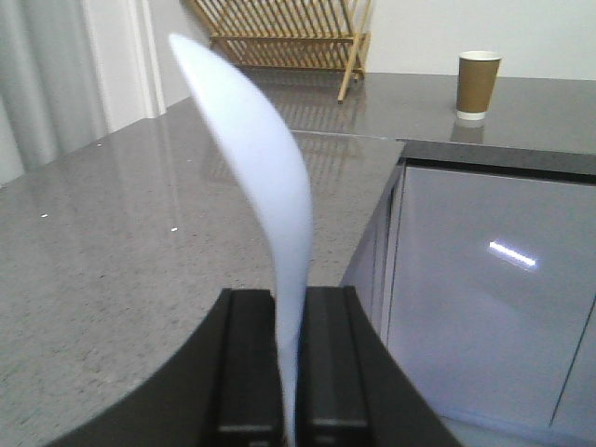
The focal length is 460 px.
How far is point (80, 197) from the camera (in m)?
0.75
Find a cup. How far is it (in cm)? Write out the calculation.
Location: (479, 65)
Edge pixels: (476, 119), (480, 51)
Apparent size = √((480 - 476)² + (119 - 51)²) = 68 px
True size ≈ 14.3 cm
Distance = focal length · true size / apparent size = 460 · 14.3 / 68 = 96.7 cm
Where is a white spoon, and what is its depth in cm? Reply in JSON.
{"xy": [259, 149], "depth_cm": 9.9}
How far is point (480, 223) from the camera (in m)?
0.96
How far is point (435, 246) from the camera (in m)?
1.02
